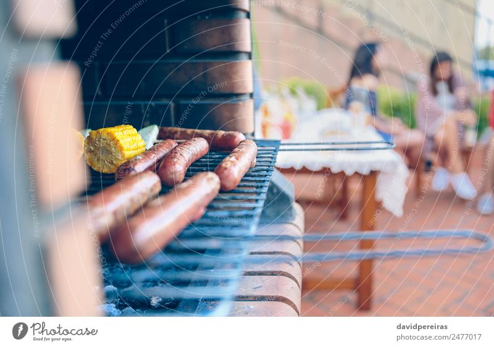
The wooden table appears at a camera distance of 3.8 m.
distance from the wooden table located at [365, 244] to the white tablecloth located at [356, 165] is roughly 0.5 m
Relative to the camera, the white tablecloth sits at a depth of 3.9 m.
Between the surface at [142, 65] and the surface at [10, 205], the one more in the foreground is the surface at [10, 205].
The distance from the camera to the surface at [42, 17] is 2.4 m.
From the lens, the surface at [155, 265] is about 2.6 m away.
